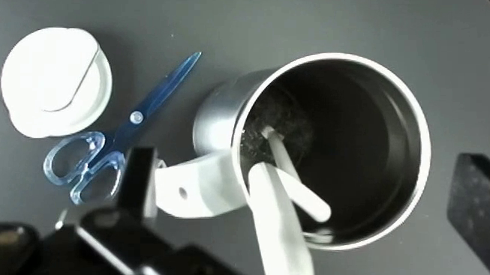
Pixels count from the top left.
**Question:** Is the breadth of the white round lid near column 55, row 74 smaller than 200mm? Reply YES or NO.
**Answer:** YES

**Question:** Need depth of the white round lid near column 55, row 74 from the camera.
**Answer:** Relative to the camera, the white round lid near column 55, row 74 sits at a depth of 0.441m.

